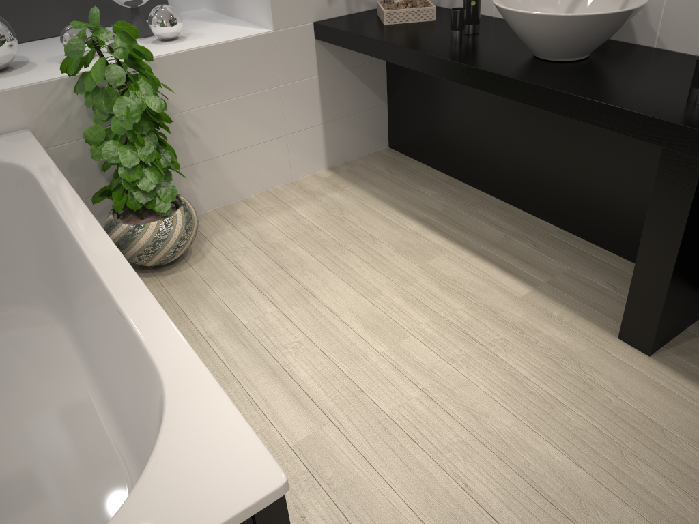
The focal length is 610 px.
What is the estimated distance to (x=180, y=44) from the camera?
2926mm

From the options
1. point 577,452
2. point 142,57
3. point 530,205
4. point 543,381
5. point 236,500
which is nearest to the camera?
point 236,500

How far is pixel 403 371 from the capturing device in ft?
7.08

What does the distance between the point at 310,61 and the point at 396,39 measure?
642mm

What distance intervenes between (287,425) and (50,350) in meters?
1.02

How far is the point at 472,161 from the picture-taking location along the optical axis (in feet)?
10.6

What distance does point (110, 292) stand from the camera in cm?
152

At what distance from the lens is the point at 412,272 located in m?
2.67

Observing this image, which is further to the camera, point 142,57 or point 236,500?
point 142,57

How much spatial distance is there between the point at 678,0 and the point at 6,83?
2691 millimetres

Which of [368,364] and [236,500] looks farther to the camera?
[368,364]

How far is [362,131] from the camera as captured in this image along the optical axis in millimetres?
3649

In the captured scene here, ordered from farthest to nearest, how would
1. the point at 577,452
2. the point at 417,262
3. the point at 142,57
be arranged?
1. the point at 417,262
2. the point at 142,57
3. the point at 577,452

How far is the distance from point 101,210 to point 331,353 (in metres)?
1.42

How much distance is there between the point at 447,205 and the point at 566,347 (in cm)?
115

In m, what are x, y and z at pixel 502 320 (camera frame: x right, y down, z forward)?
(0.59, 0.30, 2.36)

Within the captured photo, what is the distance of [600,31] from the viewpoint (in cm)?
215

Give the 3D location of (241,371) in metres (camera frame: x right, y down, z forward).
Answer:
(-0.39, 0.47, 2.21)

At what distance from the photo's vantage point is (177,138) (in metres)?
2.98

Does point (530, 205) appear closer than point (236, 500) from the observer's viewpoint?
No

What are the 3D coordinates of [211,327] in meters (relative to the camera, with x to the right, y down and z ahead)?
(-0.55, 0.34, 2.43)

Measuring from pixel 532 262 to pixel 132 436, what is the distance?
1.76m

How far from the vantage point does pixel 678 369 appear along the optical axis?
208cm
